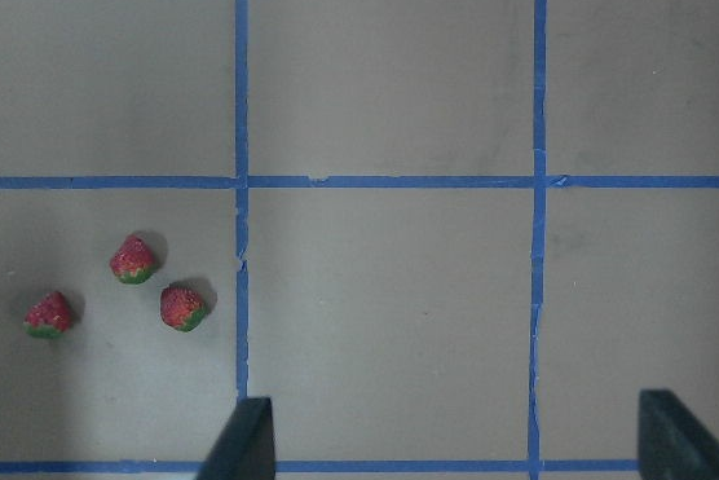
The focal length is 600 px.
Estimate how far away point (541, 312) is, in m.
0.498
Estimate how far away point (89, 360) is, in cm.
49.2
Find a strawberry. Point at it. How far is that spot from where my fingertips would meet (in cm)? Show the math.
Where the fingertips would meet: at (452, 407), depth ≈ 16.0 cm
Strawberry: at (133, 263), depth ≈ 45.9 cm
Ahead = object depth − fingertip depth = 45.9 − 16.0 = 29.9 cm
Right of the fingertips ≈ -22.1 cm
Down from the fingertips ≈ -0.3 cm
Straight-line distance = √(ahead² + right² + down²) = √(29.9² + (-22.1)² + (-0.3)²) = 37.2 cm
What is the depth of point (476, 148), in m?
0.489
